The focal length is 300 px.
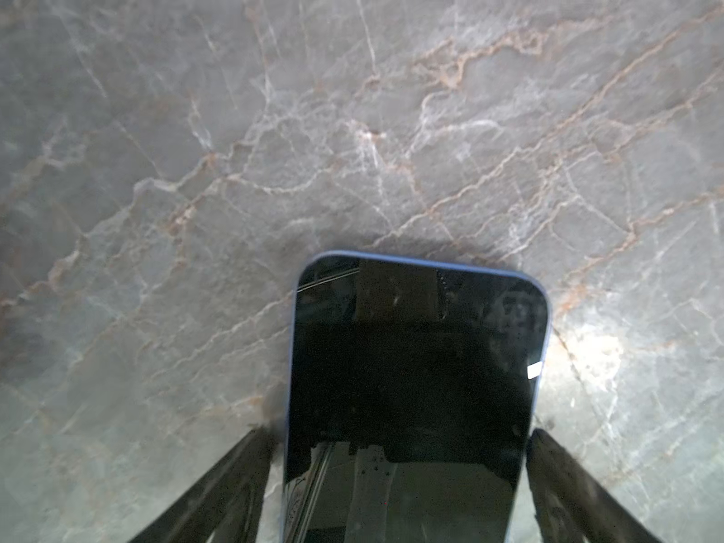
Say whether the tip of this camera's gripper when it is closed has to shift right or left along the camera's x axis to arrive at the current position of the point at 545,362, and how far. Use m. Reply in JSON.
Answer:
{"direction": "right", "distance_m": 0.049}

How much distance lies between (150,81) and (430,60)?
0.076 metres

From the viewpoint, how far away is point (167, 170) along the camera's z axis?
0.092 m

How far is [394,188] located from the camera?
0.087 meters

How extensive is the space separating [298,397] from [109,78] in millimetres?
96

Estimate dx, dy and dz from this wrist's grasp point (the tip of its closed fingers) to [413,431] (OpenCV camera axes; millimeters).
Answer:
(5, -6, -6)

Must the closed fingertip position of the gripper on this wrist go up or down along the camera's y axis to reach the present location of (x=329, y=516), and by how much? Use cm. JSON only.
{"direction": "down", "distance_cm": 2.1}

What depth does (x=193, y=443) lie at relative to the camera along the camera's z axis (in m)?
0.105

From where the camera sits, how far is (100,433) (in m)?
0.107

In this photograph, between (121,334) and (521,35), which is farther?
(121,334)

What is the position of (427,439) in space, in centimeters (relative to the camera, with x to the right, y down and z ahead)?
(2.0, 4.6, 8.8)

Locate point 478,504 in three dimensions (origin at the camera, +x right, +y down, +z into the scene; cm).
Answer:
(3.6, 6.7, 9.0)

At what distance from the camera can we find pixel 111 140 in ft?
0.301

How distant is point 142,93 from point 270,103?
34 mm

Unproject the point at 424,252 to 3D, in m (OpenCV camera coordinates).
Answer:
(0.019, -0.005, 0.089)

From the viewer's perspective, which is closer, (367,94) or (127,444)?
(367,94)

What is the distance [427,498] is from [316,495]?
0.111 feet

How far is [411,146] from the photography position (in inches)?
3.33

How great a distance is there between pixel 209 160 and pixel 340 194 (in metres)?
0.038

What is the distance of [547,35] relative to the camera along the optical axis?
7.7 cm

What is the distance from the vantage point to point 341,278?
0.083 metres

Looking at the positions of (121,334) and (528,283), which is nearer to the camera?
(528,283)

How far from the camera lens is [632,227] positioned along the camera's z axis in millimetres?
82

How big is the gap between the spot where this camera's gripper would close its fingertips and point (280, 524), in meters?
0.043

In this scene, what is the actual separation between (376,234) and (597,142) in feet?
0.223
